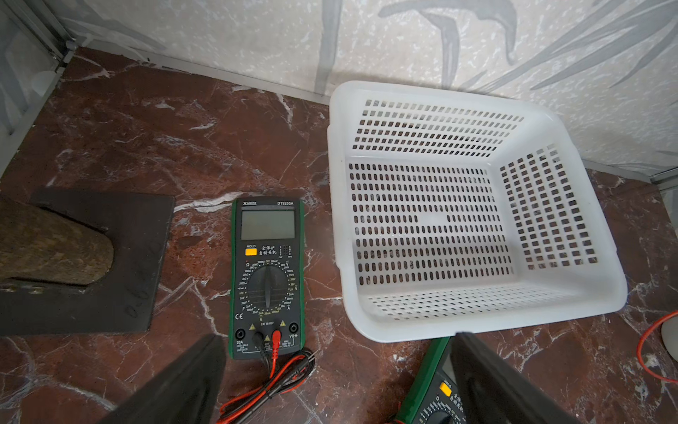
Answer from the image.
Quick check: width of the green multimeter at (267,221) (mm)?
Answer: 79
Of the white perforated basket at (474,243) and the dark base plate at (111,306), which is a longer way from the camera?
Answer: white perforated basket
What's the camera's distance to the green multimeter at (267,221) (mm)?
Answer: 292
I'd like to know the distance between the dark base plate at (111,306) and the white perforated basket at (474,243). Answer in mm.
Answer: 468
